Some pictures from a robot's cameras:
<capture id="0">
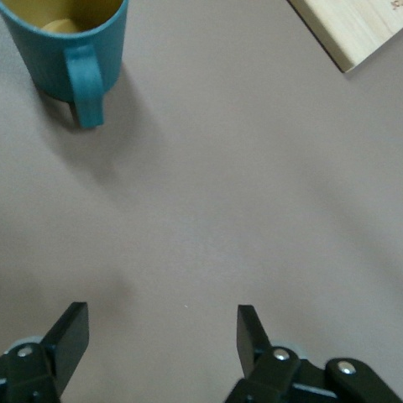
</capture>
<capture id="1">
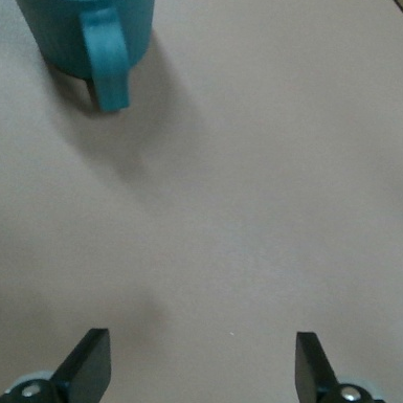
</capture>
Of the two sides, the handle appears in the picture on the left.
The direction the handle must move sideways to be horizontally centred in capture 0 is right.
